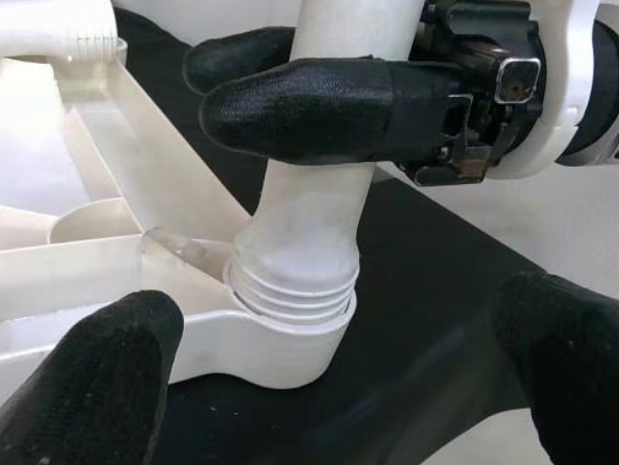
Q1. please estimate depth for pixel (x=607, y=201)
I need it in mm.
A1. 427 millimeters.

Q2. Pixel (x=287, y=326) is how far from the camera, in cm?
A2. 21.3 centimeters.

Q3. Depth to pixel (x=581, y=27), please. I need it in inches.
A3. 5.7 inches.

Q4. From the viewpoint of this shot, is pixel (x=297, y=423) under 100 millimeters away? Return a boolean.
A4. False

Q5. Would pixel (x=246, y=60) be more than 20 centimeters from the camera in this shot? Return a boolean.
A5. False

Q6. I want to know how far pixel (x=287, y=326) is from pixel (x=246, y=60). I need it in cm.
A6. 10.8 centimeters.

